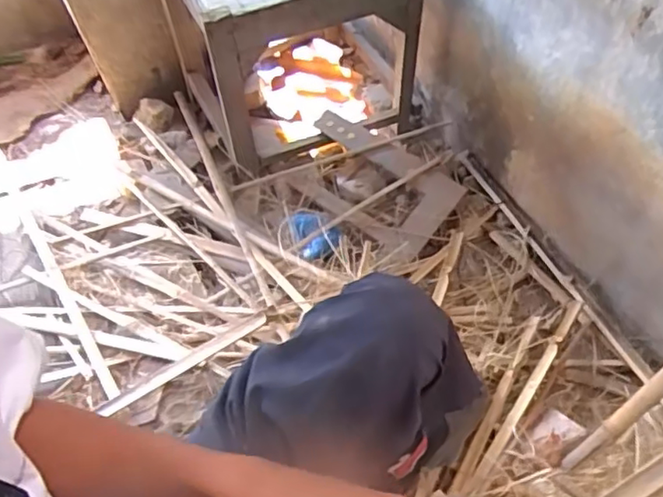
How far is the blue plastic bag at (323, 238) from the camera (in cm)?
124.3
